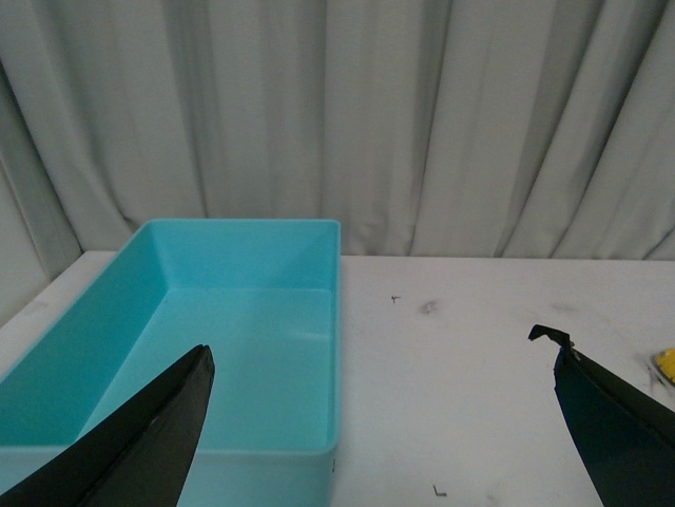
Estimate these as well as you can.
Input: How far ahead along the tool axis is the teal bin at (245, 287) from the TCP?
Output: 36.6cm
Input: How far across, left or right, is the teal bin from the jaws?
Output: left by 12.4cm
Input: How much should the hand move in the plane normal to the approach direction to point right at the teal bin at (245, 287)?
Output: left by 12.4cm; down by 22.8cm
